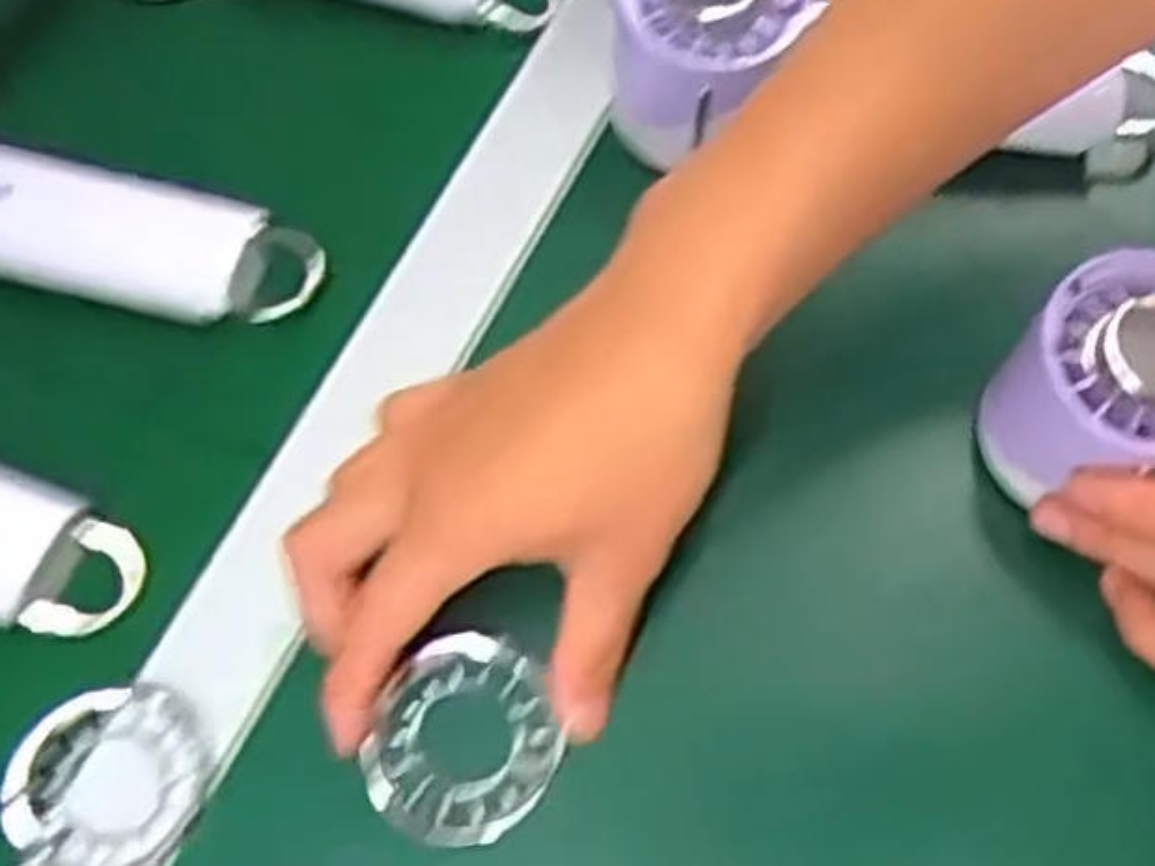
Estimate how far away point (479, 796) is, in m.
0.37
